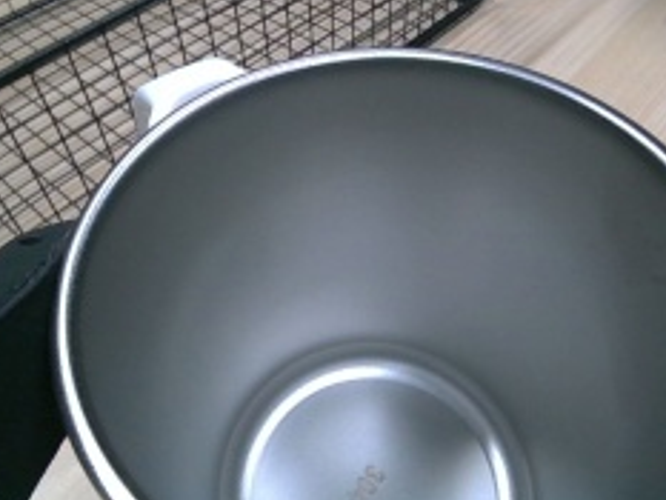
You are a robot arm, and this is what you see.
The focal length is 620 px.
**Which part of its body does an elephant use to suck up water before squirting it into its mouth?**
An elephant uses its trunk.

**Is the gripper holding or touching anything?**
Nothing that can be seen.

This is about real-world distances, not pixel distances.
**Say how far pixel (613,218) is from pixel (590,78).**
Roughly 27.2 cm.

**what's the real distance pixel (381,138) to the mug located at (413,315)**
Just about 3.6 cm.

**What is the depth value of the mug located at (413,315)?**
11.9 cm from the camera.

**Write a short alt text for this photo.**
Looking down into an empty metal cup

**Can you tell me whether pixel (578,187) or pixel (435,387) is closer to the camera?**
Pretty sure it's pixel (578,187).

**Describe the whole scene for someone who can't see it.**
A round metal container with a shiny rim and a dull grey inside fills most of the view, and faint markings are stamped on its base. A white piece sticks out behind the rim, and a black wire mesh stands at the upper left. The surface around it is light wood, with something dark at the left edge.

